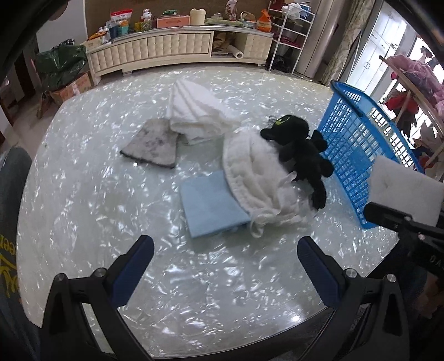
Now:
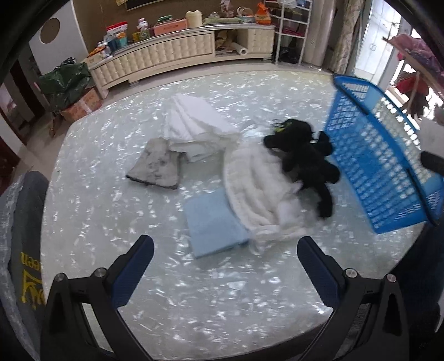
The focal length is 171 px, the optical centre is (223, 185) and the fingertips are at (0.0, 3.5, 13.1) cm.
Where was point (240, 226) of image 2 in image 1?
[239, 208]
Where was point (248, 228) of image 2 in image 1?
[247, 210]
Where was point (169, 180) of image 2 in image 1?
[167, 159]
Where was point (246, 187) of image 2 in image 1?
[245, 171]
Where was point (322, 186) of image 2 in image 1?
[318, 177]
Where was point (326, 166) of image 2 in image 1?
[322, 159]
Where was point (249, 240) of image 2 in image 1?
[248, 222]
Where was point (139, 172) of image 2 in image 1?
[135, 149]
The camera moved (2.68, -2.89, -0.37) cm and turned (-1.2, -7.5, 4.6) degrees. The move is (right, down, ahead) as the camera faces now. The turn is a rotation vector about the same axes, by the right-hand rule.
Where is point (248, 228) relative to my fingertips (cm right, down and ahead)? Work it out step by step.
Match in image 1: (247, 210)
Lens distortion: small
With the camera's turn undone = (247, 210) rotated by (1.2, 7.5, -4.6) degrees = (272, 204)
Disparity in x = 272 − 248 = 24 px
Pixels from centre = 272 − 223 = 49 px
Depth = (focal length × move right − pixels from centre × move ahead) / disparity = (171 × 2.68 − 49 × (-0.37)) / 24 = (458.28 − (-18.13)) / 24 = 476.41 / 24 = 19.9 cm
Right of the camera = (x − centre x) × depth / focal length = (248 − 223) × 19.9 / 171 = 2.9 cm
Down from the camera = (y − centre y) × depth / focal length = (228 − 185) × 19.9 / 171 = 5.0 cm
From the fingertips = (right, down, depth) − fingertips = (2.9, 5.0, 19.9) − (0.0, 3.5, 13.1) = (2.9, 1.5, 6.8) cm
Between the fingers? no
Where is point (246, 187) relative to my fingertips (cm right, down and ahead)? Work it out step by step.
Match in image 1: (245, 171)
Lens distortion: small
With the camera's turn undone = (245, 171) rotated by (1.2, 7.5, -4.6) degrees = (267, 164)
Disparity in y = 164 − 187 = -23 px
Pixels from centre = 164 − 185 = -21 px
Depth = (focal length × move down − pixels from centre × move ahead) / disparity = (171 × (-2.89) − (-21) × (-0.37)) / (-23) = (-494.19 − 7.77) / (-23) = -501.96 / (-23) = 21.8 cm
Right of the camera = (x − centre x) × depth / focal length = (246 − 223) × 21.8 / 171 = 2.9 cm
Down from the camera = (y − centre y) × depth / focal length = (187 − 185) × 21.8 / 171 = 0.3 cm
From the fingertips = (right, down, depth) − fingertips = (2.9, 0.3, 21.8) − (0.0, 3.5, 13.1) = (2.9, -3.2, 8.7) cm
Between the fingers? no
